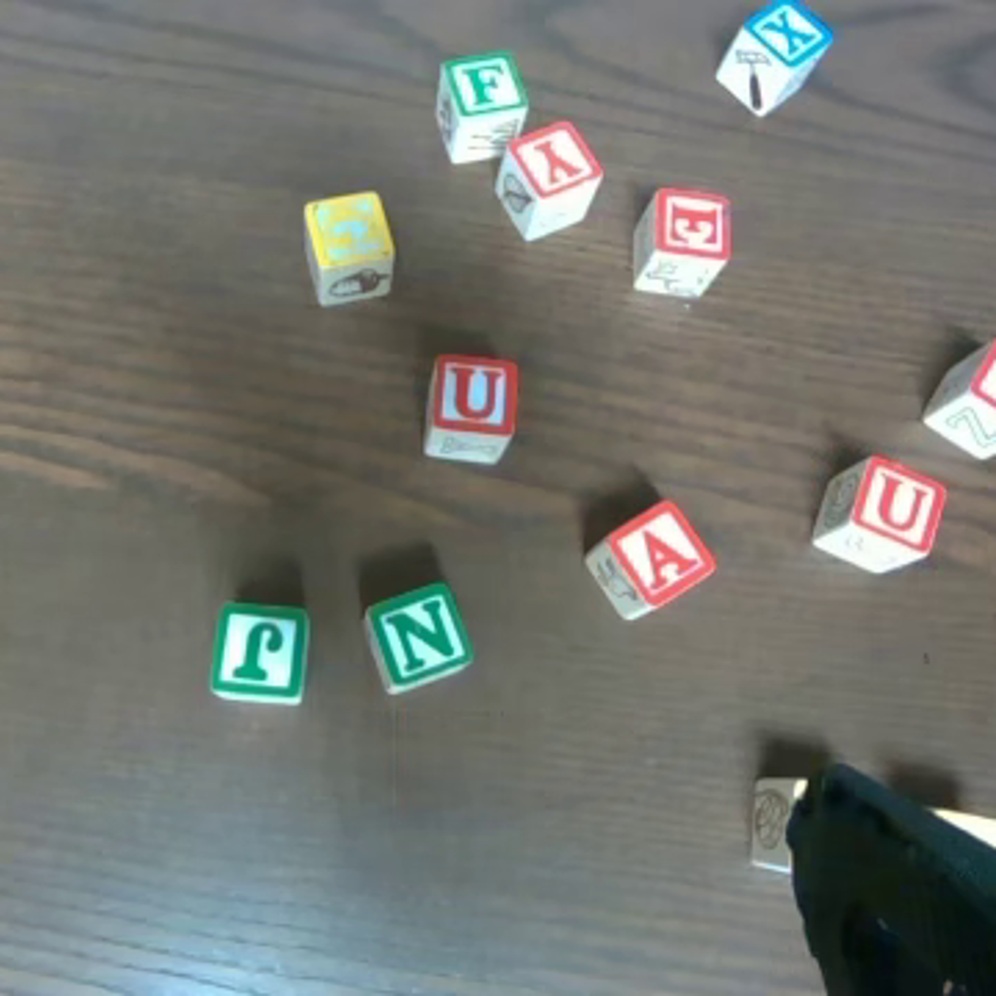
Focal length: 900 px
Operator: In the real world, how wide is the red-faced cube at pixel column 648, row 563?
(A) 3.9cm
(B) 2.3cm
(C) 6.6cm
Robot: A
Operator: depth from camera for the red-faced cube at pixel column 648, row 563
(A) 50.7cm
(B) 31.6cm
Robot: B
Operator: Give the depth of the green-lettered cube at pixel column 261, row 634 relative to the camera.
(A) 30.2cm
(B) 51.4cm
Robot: A
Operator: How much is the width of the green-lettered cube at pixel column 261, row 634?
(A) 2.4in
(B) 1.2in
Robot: B
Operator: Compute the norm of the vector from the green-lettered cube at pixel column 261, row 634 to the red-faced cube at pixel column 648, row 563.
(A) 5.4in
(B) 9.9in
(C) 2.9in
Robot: A
